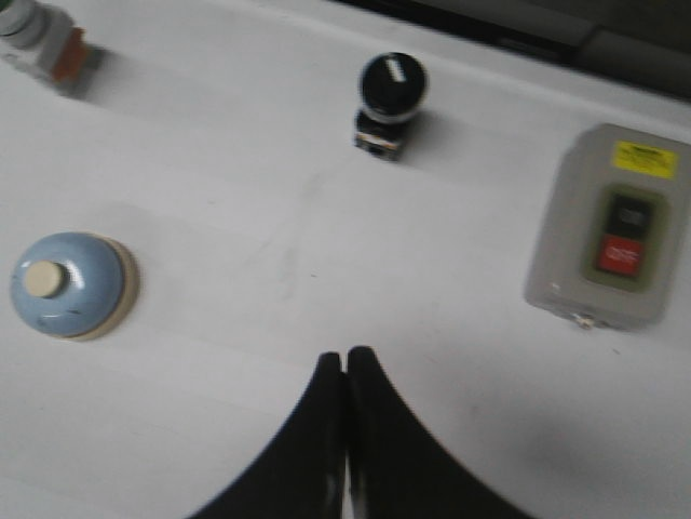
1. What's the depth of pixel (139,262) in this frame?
~0.323 meters
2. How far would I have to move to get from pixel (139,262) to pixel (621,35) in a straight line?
~0.312 meters
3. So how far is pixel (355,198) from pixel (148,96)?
~0.148 meters
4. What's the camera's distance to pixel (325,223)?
~0.327 meters
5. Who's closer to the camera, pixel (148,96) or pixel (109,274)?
pixel (109,274)
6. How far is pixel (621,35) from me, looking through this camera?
~0.309 meters
